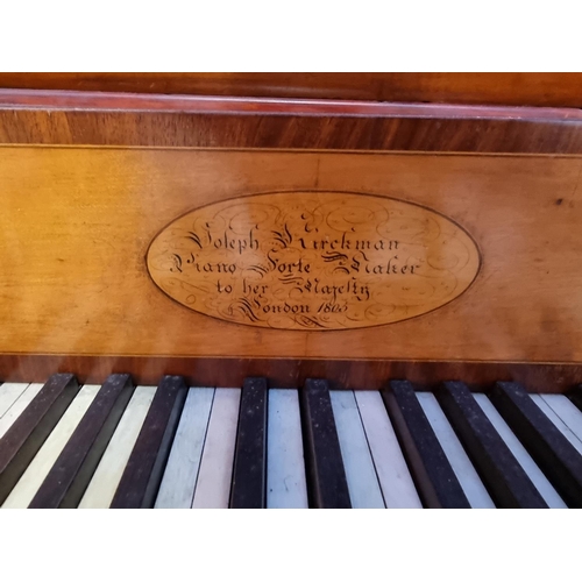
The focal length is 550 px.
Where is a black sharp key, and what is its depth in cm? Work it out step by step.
Location: (151, 447)
Endpoints: (128, 508), (178, 376)
Size in pixels = √((178 - 128)² + (508 - 376)²) = 141 px
Real size ≈ 6.0 cm
Depth = focal length × real size / size in pixels = 550 × 6.0 / 141 = 23.4 cm
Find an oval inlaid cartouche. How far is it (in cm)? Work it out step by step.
Location: (312, 260)
Endpoints: (147, 260), (480, 260)
Size in pixels = 480 - 147 = 333 px
Real size ≈ 15.2 cm
Depth = focal length × real size / size in pixels = 550 × 15.2 / 333 = 25.1 cm
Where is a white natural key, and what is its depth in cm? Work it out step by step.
Location: (218, 451)
Endpoints: (208, 508), (229, 388)
Size in pixels = √((229 - 208)² + (508 - 388)²) = 122 px
Real size ≈ 5.3 cm
Depth = focal length × real size / size in pixels = 550 × 5.3 / 122 = 23.9 cm
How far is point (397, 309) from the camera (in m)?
0.264
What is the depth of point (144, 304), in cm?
26.1
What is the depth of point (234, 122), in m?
0.227
